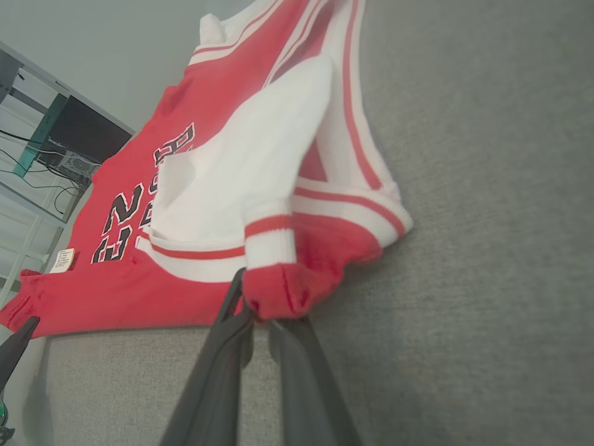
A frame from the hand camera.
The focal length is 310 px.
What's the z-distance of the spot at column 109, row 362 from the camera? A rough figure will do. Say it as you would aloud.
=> twenty centimetres
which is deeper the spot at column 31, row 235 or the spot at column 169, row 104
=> the spot at column 31, row 235
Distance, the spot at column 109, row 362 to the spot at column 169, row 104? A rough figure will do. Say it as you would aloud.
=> twenty-three centimetres
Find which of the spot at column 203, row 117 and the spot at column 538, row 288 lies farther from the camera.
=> the spot at column 203, row 117
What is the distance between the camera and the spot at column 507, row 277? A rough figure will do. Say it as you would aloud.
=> eight centimetres
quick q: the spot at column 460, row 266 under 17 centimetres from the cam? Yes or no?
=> yes
